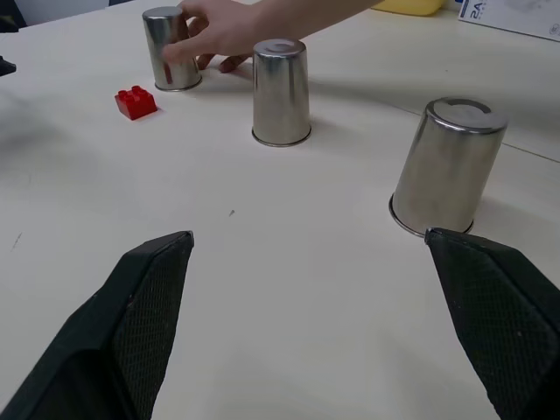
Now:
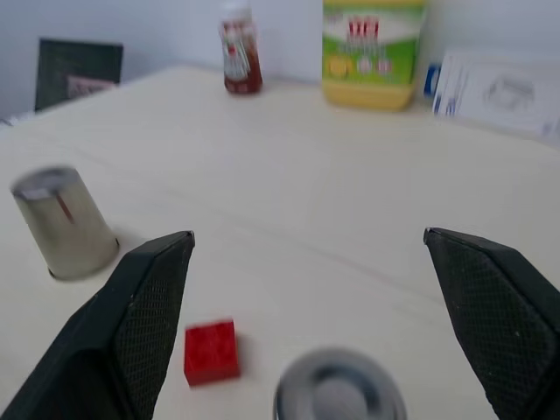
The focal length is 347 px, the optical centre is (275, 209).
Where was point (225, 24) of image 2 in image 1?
out of view
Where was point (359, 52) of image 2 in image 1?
out of view
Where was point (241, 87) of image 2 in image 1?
out of view
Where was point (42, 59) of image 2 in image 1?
out of view
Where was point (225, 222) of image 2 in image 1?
hidden
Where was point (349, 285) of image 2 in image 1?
[350, 107]
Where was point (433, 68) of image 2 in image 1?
out of view
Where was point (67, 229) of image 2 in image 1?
[161, 49]
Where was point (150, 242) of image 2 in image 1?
on the gripper
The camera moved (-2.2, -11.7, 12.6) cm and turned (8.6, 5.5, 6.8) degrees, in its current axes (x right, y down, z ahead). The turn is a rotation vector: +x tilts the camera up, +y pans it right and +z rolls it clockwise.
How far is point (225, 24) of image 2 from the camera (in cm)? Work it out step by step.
Same point in image 1: out of view, so can't triangulate
Estimated depth ≈ 56.6 cm
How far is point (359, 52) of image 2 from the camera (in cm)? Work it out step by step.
Same point in image 1: out of view, so can't triangulate
Estimated depth ≈ 49.6 cm
